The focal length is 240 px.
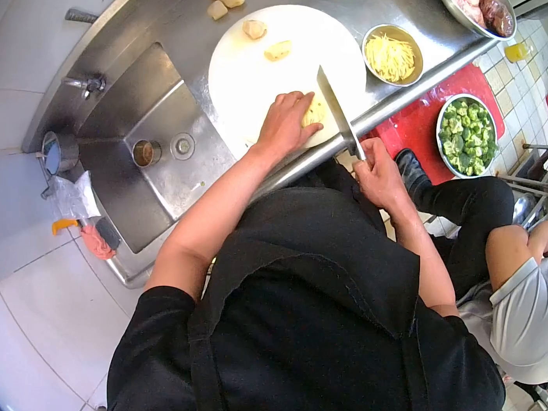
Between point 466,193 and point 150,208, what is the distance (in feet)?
3.735

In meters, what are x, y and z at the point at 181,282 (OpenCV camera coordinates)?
(-0.126, 0.106, 0.298)

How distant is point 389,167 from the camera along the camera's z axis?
376 mm

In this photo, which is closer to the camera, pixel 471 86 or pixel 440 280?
pixel 440 280

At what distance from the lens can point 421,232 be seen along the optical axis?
0.361 metres

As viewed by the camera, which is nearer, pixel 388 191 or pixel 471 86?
pixel 388 191

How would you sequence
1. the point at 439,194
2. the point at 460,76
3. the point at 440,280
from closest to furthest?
the point at 440,280
the point at 439,194
the point at 460,76

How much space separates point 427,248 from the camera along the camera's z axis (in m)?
0.359

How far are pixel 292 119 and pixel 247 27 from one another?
0.807 ft

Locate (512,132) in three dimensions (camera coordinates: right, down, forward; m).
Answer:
(1.882, -0.526, 1.126)

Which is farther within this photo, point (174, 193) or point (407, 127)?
point (174, 193)

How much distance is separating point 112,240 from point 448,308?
0.976 meters

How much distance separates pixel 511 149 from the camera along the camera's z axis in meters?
1.164

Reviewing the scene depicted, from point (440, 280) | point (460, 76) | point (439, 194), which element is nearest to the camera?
point (440, 280)

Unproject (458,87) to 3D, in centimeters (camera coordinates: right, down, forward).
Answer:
(78.0, -49.0, 70.8)

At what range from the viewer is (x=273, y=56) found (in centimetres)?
45.7

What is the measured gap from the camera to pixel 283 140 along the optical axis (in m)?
0.433

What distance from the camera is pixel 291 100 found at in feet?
1.465

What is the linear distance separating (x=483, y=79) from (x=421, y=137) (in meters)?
0.490

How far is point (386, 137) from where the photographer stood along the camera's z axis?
80.7cm

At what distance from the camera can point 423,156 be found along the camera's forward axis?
78.1 centimetres

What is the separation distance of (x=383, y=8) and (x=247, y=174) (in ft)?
2.055

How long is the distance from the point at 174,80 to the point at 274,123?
27.33 inches
